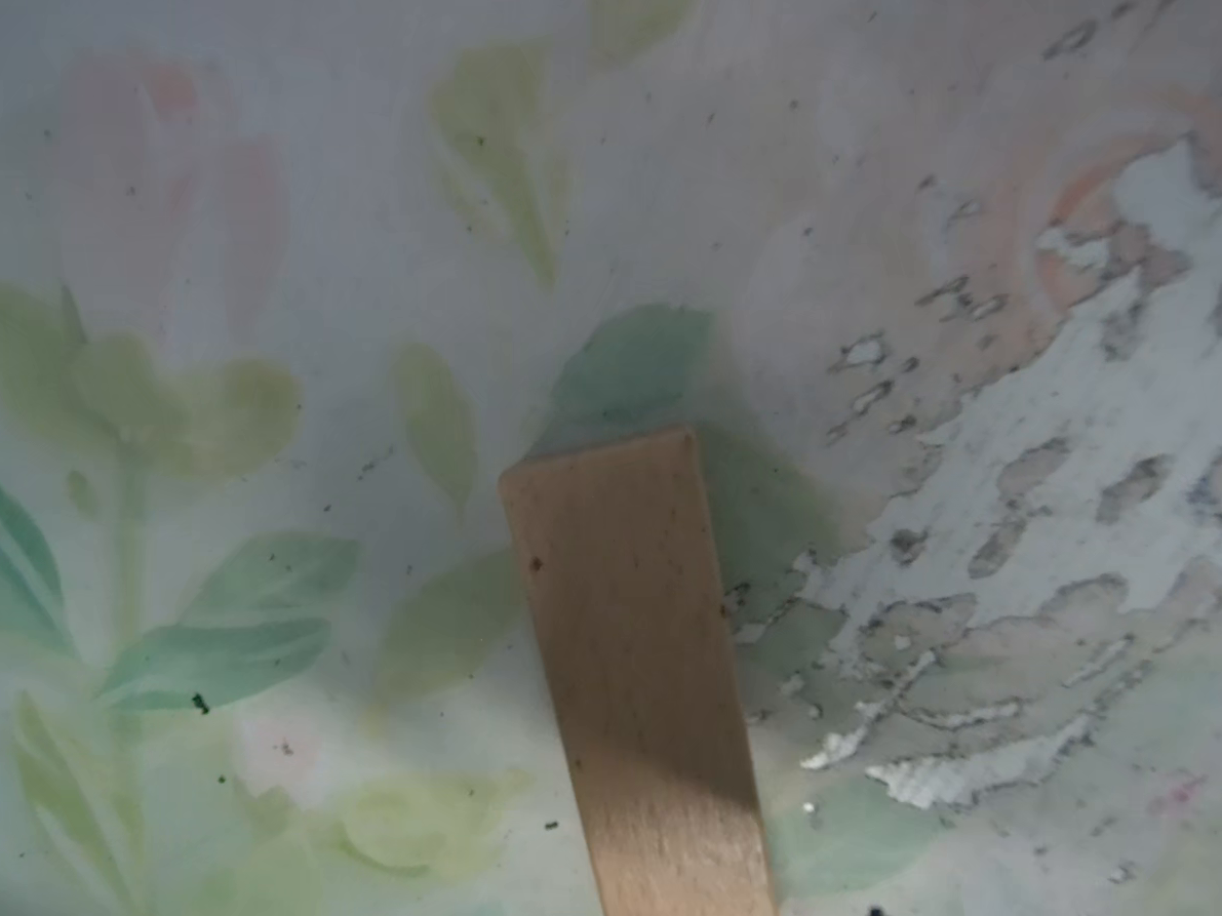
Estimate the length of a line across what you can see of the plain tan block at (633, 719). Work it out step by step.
Actual size ≈ 2.8 cm
Edges: (560, 733), (739, 700)
Apparent size = √((739 − 560)² + (733 − 700)²) = 182 px
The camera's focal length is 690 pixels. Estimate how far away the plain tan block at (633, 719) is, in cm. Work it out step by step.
Depth = focal length × actual size / apparent size = 690 × 2.8 / 182 = 10.6 cm
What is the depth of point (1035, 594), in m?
0.112
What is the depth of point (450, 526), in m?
0.115
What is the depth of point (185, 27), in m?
0.099
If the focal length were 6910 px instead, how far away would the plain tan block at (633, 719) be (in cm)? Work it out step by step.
Depth = focal length × actual size / apparent size = 6910 × 2.8 / 182 = 106.3 cm
